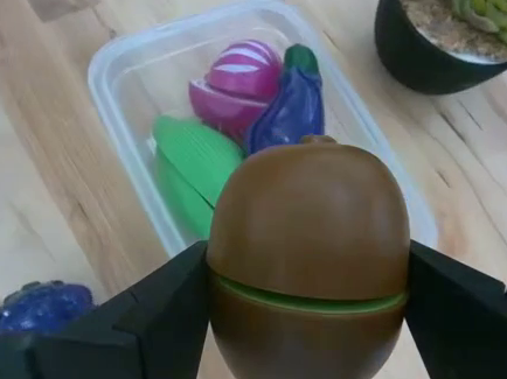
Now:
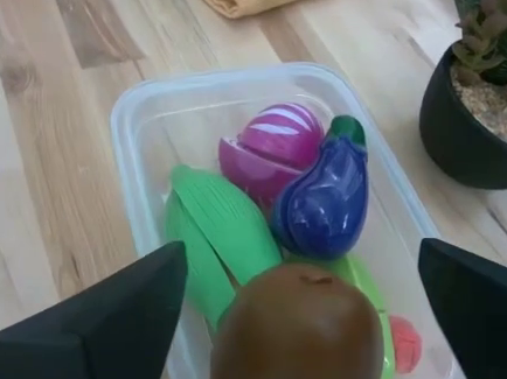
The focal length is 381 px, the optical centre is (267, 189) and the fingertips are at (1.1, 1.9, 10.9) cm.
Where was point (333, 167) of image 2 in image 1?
[291, 97]
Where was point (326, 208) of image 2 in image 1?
[289, 134]
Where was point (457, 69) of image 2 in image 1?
out of view
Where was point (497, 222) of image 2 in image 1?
[447, 122]
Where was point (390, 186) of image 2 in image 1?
[348, 104]
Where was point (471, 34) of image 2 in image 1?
out of view
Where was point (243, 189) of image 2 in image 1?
[216, 128]
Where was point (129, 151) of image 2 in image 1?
[110, 106]
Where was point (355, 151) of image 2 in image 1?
[308, 79]
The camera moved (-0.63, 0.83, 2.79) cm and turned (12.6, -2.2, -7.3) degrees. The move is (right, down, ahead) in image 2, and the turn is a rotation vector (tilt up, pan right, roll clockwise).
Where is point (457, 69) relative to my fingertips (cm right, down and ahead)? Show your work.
Same point in image 1: out of view, so can't triangulate
Estimated depth ≈ 22.3 cm
Right of the camera = (x - centre x) · depth / focal length = (457 - 267) · 22.3 / 381 = 11.1 cm
Down from the camera = (y - centre y) · depth / focal length = (69 - 189) · 22.3 / 381 = -7.0 cm
Offset = (right, down, depth) - fingertips = (11.1, -7.0, 22.3) - (1.1, 1.9, 10.9) = (10.0, -8.9, 11.4) cm
Between the fingers? no
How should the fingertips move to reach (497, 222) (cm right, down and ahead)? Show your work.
Same point in image 1: (447, 122)
Lens distortion: small
Corrected for the turn = (447, 122) rotated by (-12.6, 2.2, 7.3) degrees = (466, 230)
Parallax in x = 466 - 497 = -31 px
Pixels from centre = 466 - 267 = 199 px
Depth = (focal length · move right - pixels from centre · move ahead) / parallax = (381 · (-0.63) - 199 · 2.79) / (-31) = (-240.03 - 555.21) / (-31) = -795.24 / (-31) = 25.7 cm
Right of the camera = (x - centre x) · depth / focal length = (497 - 267) · 25.7 / 381 = 15.5 cm
Down from the camera = (y - centre y) · depth / focal length = (222 - 189) · 25.7 / 381 = 2.2 cm
Offset = (right, down, depth) - fingertips = (15.5, 2.2, 25.7) - (1.1, 1.9, 10.9) = (14.4, 0.3, 14.8) cm
Between the fingers? no
